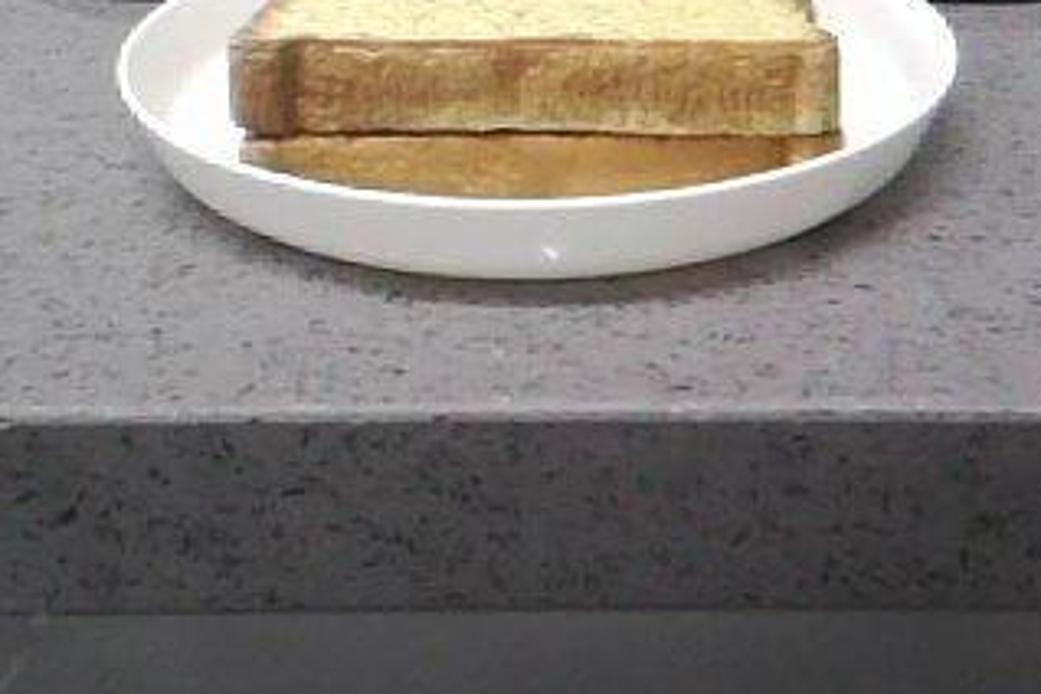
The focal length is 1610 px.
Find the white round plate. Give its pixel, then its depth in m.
(175, 44), 0.377 m
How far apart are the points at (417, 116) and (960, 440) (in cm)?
11.6
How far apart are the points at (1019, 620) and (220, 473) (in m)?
0.15
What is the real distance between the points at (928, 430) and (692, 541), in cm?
4.3
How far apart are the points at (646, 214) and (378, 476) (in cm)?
6.4
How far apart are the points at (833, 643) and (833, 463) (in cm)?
5.7
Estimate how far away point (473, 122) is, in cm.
30.4
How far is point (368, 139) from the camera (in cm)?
30.6
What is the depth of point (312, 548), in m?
0.27
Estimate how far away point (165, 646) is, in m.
0.30
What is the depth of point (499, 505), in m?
0.27
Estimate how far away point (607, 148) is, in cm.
30.6
